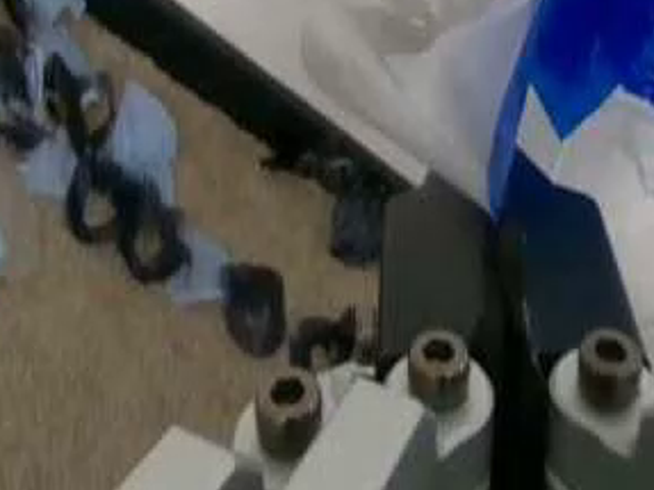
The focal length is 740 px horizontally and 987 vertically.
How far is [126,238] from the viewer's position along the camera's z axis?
1.700ft

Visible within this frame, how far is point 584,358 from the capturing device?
0.279 feet

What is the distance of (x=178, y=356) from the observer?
0.52 meters

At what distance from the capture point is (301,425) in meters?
0.09

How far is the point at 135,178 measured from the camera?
1.744 feet

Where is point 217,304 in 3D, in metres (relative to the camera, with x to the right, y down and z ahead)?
(-0.075, 0.031, 0.547)

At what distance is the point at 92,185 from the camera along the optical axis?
51.7 centimetres

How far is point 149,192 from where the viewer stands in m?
0.54

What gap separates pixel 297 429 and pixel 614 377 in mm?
37

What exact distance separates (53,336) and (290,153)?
0.22m

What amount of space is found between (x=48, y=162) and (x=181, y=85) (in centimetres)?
12.0

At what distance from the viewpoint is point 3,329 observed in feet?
1.52

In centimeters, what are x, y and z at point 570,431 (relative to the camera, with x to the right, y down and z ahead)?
(2.9, 1.6, 8.4)

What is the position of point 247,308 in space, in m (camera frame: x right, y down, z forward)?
(-0.055, 0.034, 0.558)

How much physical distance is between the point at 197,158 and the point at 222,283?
0.08 metres

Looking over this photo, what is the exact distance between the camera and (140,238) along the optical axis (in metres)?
0.52
